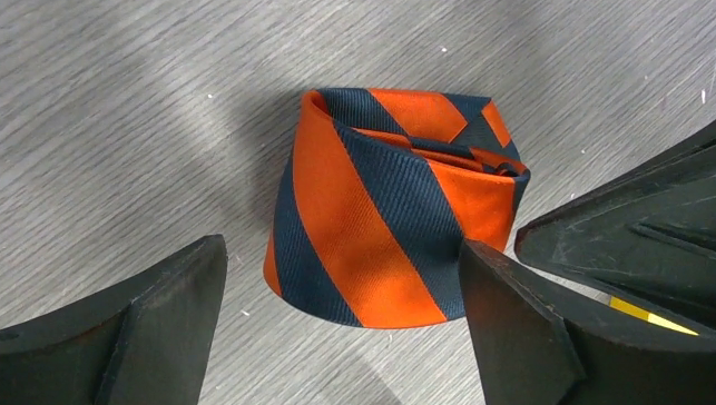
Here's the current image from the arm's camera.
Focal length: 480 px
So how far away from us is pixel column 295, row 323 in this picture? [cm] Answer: 20.4
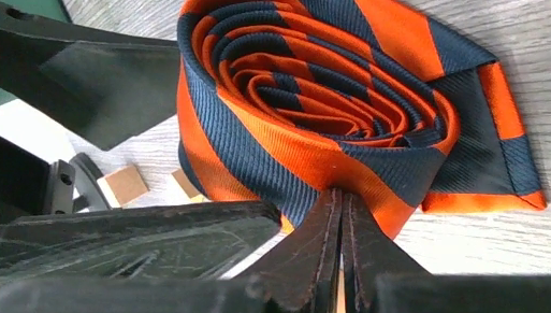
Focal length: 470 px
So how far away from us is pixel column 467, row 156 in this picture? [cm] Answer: 14.1
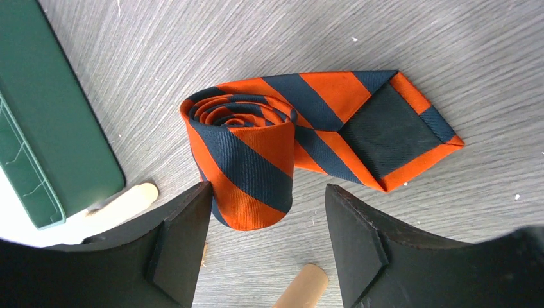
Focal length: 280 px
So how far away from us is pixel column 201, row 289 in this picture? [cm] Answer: 37.0
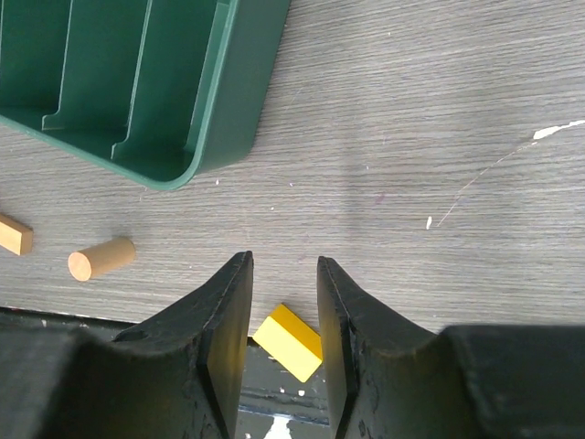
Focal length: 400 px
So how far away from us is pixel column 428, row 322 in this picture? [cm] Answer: 27.3
